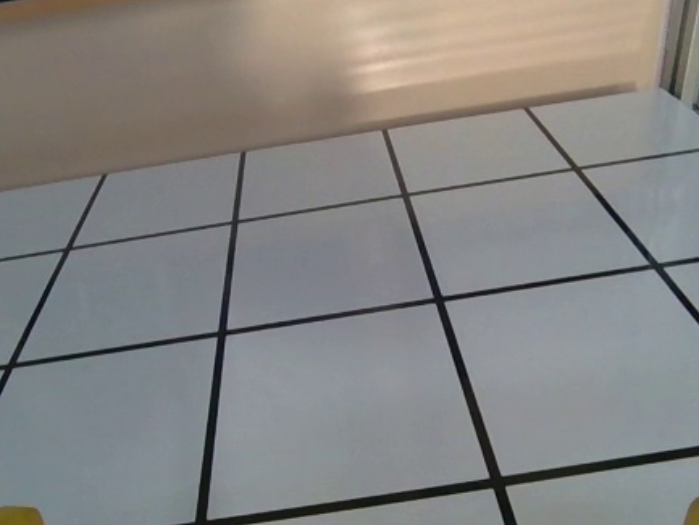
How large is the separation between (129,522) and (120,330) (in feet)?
0.37

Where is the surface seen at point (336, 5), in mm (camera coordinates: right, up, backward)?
(-9, 174, -444)

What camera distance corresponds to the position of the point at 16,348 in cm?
30.2

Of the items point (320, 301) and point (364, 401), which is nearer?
point (364, 401)

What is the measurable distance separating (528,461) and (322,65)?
0.33m

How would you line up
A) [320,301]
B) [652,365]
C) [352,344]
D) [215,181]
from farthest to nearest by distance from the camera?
[215,181] > [320,301] > [352,344] > [652,365]

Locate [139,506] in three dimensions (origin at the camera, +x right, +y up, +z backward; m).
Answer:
(-0.073, -0.085, -0.217)

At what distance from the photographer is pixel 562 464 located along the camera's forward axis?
0.21 metres

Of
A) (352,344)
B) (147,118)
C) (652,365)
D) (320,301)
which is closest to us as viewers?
(652,365)

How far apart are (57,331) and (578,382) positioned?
24.0cm

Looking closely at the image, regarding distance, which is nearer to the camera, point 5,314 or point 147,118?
point 5,314

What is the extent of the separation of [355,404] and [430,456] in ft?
0.12

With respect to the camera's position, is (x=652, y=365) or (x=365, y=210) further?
(x=365, y=210)

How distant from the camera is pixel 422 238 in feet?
1.10

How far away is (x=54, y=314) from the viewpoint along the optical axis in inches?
12.58

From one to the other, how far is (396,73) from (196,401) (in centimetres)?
30.3

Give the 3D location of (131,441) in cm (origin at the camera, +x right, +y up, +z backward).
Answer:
(-8.5, -7.0, -24.3)

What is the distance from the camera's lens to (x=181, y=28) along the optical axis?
1.453 feet

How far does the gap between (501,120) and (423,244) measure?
0.512ft

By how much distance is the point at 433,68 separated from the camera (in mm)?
470

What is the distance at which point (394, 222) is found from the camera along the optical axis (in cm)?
35.0

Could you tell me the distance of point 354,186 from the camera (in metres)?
0.39

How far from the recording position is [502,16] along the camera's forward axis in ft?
1.50
